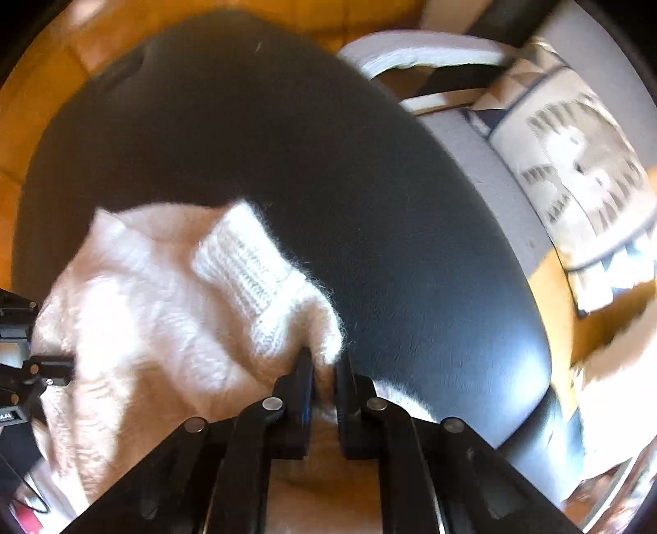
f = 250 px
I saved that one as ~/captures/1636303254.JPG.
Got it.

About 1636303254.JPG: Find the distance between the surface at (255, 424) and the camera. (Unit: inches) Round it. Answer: Roughly 3 inches.
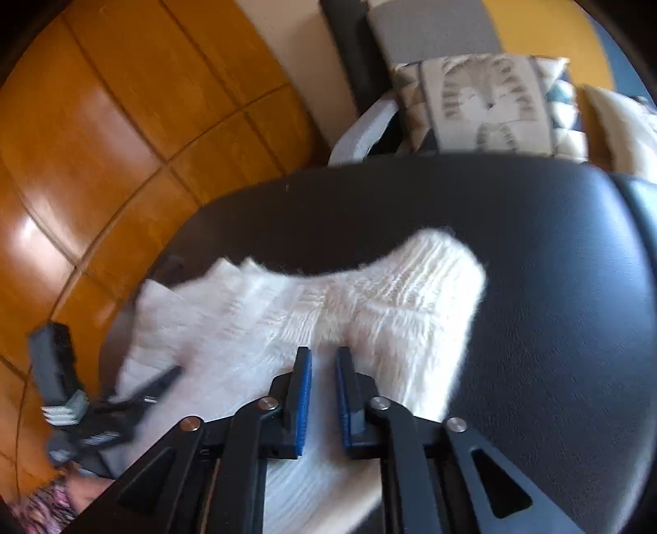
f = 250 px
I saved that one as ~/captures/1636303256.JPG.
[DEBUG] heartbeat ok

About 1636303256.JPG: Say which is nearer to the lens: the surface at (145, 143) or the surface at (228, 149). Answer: That's the surface at (145, 143).
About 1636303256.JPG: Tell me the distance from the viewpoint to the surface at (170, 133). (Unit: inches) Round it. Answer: About 22 inches from the camera.
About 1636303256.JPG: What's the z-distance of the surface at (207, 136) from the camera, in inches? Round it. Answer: The depth is 26 inches.
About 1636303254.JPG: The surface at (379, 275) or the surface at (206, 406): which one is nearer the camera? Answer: The surface at (206, 406) is closer.
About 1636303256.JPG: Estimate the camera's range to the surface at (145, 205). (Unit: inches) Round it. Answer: About 22 inches from the camera.
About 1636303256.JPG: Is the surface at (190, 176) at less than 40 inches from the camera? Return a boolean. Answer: true
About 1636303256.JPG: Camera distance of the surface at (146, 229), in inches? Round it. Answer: Depth: 23 inches.
